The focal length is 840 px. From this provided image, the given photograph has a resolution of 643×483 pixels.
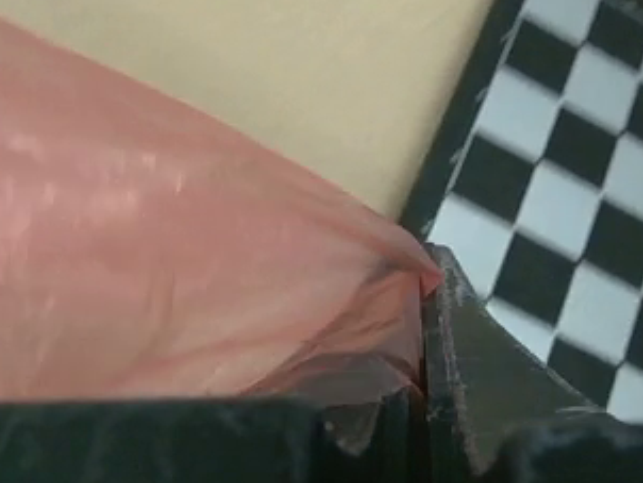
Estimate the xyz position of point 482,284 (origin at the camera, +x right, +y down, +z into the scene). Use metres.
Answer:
(0.073, 0.019, 0.376)

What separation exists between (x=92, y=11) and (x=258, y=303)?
15.9 cm

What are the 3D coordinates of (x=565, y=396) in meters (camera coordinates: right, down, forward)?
(0.024, 0.015, 0.081)

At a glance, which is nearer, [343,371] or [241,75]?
[343,371]

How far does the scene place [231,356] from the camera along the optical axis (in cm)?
32.7

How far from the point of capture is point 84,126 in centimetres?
32.8

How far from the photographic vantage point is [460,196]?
38.2cm

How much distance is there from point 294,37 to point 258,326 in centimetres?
15.0

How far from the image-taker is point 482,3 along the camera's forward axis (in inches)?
16.86

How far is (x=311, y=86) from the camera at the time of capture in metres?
0.400

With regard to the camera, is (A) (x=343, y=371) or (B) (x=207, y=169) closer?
(A) (x=343, y=371)

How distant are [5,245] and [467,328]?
0.815 ft

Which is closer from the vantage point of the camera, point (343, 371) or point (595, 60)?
point (343, 371)

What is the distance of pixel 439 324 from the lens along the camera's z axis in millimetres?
103

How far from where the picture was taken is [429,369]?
0.090 metres

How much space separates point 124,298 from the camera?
0.320 m

